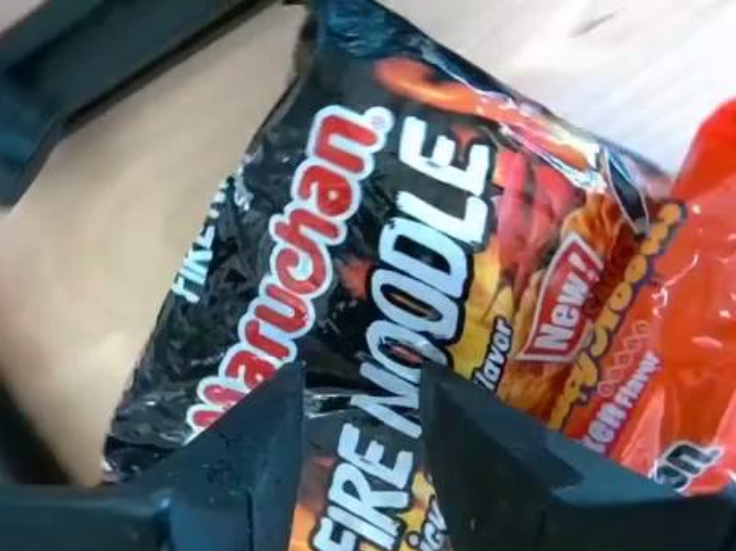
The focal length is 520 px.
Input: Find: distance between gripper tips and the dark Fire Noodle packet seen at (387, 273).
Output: 2.4 centimetres
